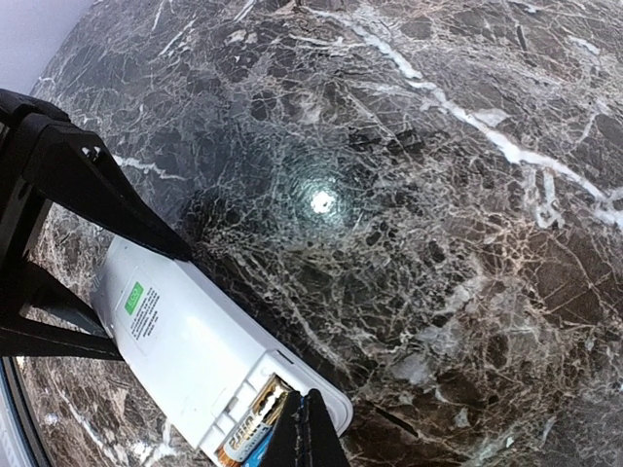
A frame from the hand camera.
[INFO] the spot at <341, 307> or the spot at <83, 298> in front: The spot at <341, 307>
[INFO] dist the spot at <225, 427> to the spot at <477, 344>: 9 centimetres
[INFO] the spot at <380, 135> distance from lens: 12 centimetres
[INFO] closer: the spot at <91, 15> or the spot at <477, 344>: The spot at <477, 344>
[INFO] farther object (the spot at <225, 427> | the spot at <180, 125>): The spot at <180, 125>
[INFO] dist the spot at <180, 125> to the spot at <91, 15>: 44 centimetres
